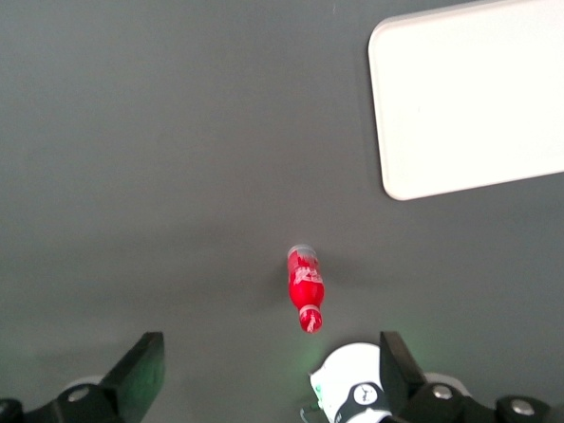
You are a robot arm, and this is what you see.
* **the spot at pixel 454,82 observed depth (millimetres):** 536
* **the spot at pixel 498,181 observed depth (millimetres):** 588
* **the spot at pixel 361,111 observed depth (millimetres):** 551
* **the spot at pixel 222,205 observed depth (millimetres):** 598
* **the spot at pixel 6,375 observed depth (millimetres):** 698
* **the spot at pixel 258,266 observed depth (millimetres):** 634
